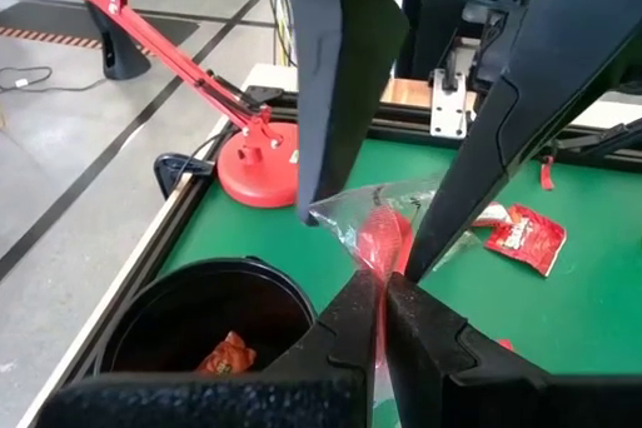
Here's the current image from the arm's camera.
> Does a tool sliding straight from the black cup to the red pack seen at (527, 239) move toward the image's left edge?
no
> Suppose the robot spins its wrist half a turn around the camera's viewing axis. Would the red pack then appear right or left of the black cup?
left
